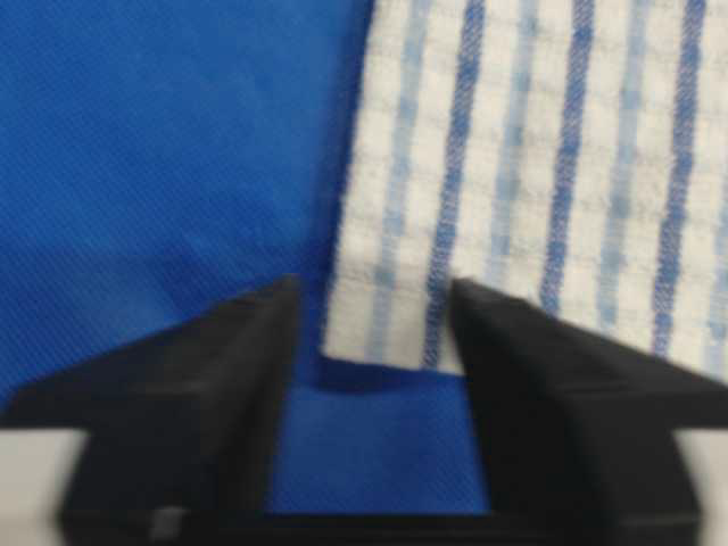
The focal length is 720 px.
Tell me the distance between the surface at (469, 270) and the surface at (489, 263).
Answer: 5 mm
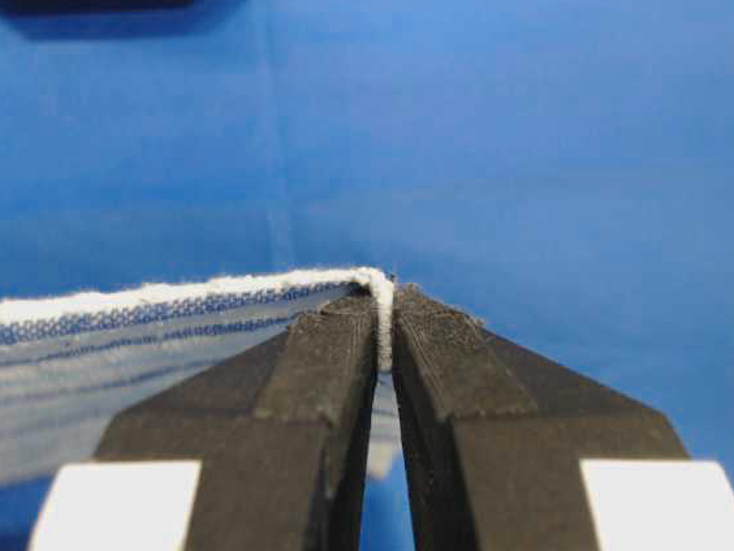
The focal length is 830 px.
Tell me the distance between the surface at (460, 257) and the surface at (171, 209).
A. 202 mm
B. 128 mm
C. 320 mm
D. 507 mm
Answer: B
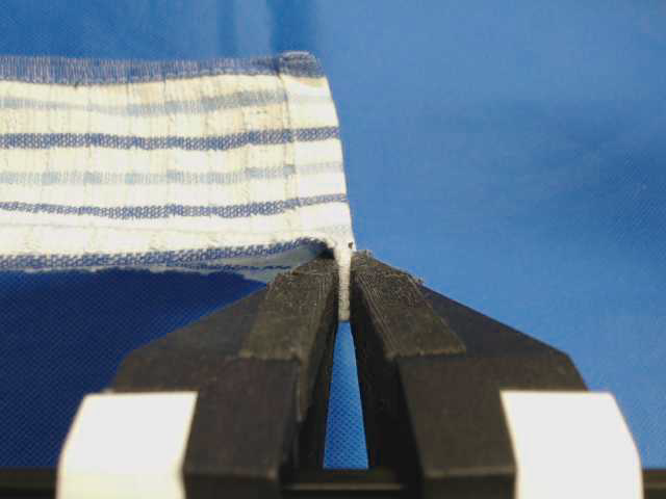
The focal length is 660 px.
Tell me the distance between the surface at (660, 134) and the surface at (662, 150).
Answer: 7 mm
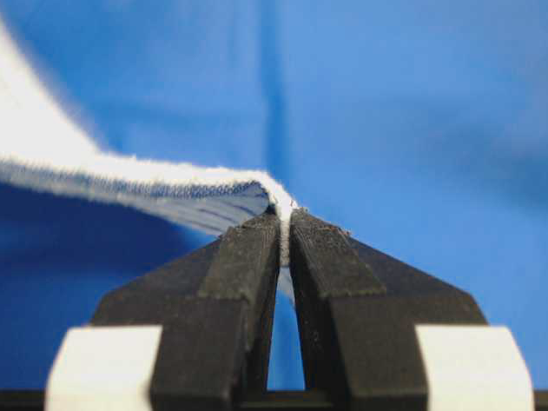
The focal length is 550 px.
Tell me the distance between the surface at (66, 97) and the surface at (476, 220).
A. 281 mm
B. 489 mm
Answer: A
